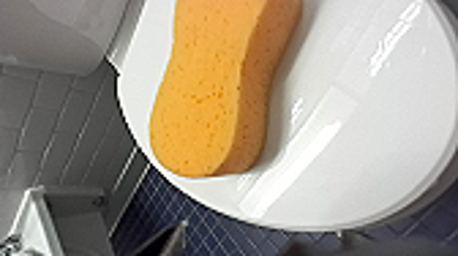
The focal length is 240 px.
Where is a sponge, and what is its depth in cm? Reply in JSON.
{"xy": [233, 34], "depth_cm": 21.2}
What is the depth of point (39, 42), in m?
0.374
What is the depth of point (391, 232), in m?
0.522
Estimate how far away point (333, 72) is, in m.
0.217
